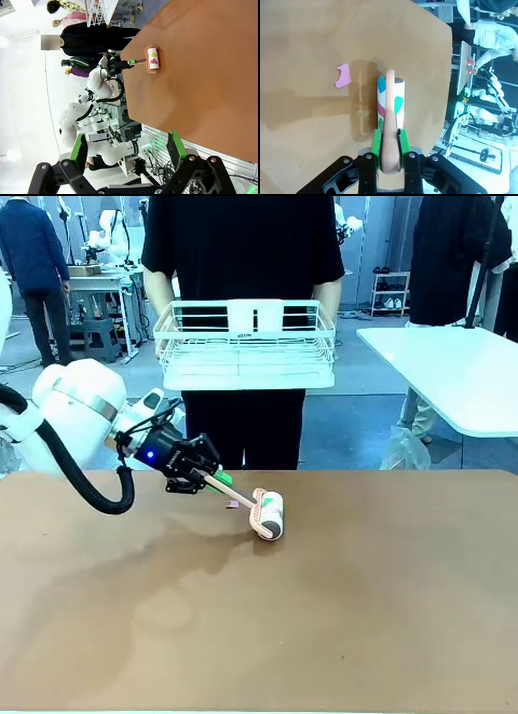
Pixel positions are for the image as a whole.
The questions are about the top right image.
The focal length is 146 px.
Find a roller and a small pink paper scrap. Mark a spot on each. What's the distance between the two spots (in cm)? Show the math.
Roller: pixel (391, 101), depth ≈ 17.0 cm
Small pink paper scrap: pixel (342, 76), depth ≈ 18.3 cm
Gap across the image ≈ 7.1 cm
Depth gap = 18.3 - 17.0 = 1.3 cm
Distance = √(gap across the image² + depth gap²) = √(7.1² + 1.3²) = 7.2 cm
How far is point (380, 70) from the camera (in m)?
0.242
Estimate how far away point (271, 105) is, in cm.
11.3
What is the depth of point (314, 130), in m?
0.161
